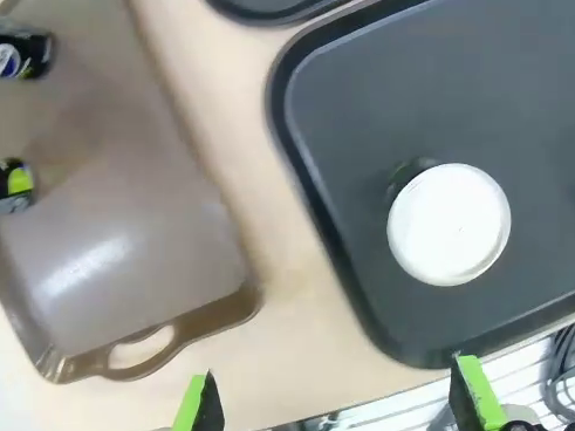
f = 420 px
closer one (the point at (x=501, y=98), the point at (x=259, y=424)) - the point at (x=501, y=98)
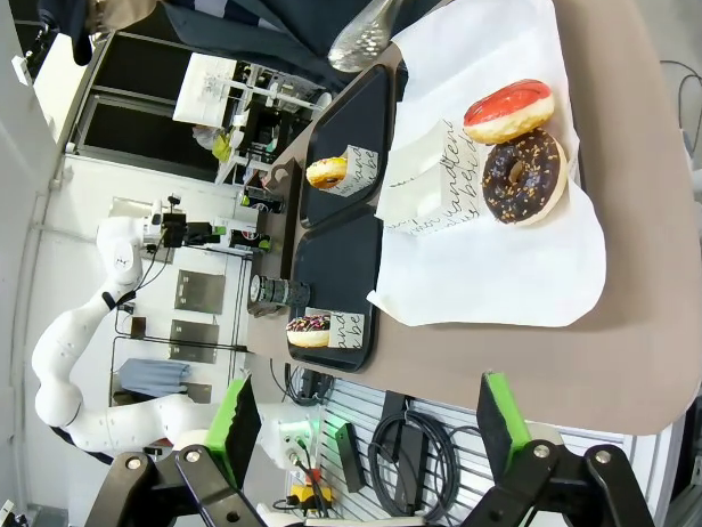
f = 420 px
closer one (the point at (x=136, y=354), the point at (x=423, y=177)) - the point at (x=423, y=177)
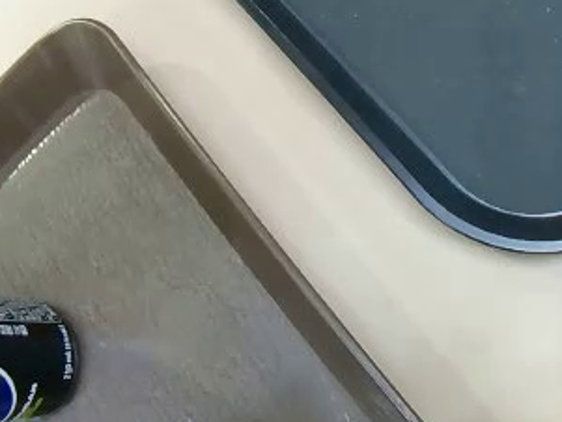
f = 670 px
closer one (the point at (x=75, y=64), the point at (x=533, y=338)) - the point at (x=533, y=338)
